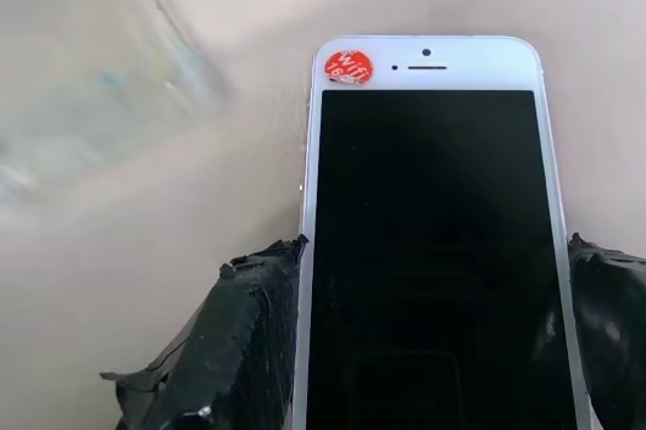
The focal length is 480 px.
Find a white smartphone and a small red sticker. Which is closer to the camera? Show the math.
White smartphone: pixel (440, 400), depth ≈ 8.9 cm
Small red sticker: pixel (350, 66), depth ≈ 12.2 cm
Comparison: 8.9 < 12.2
Closer: white smartphone
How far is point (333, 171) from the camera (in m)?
0.11
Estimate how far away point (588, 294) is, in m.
0.09
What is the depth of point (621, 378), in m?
0.07
